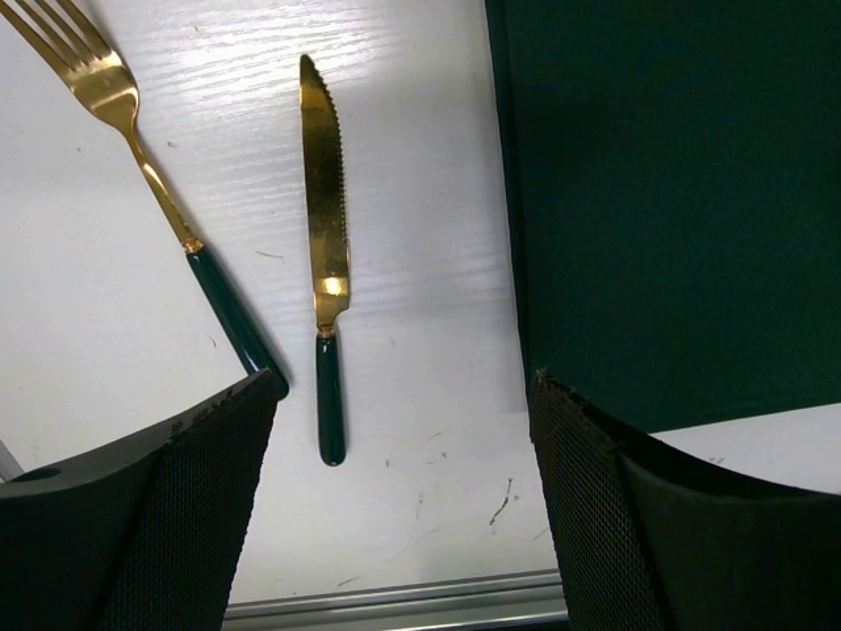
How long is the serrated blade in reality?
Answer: 10.4cm
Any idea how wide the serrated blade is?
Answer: 1.5cm
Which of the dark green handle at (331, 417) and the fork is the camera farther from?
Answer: the dark green handle
